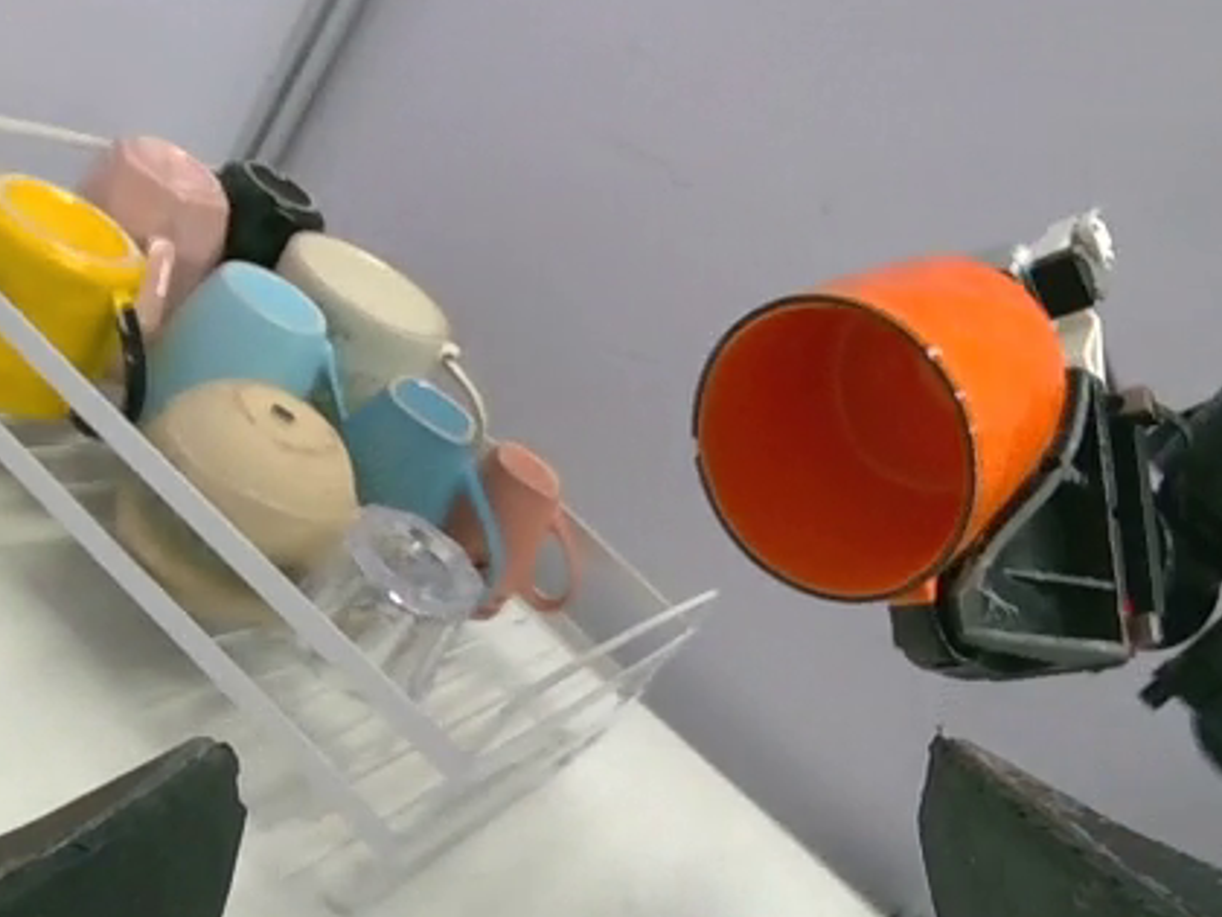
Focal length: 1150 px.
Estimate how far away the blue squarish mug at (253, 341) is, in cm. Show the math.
Physical size ≈ 8.3 cm
Endpoints: (159, 340), (331, 342)
Apparent size = √((331 - 159)² + (342 - 340)²) = 172 px
Distance = focal length × physical size / apparent size = 1150 × 8.3 / 172 = 55.5 cm
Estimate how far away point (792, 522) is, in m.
0.346
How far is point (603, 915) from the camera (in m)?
0.608
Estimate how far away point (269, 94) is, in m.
0.816
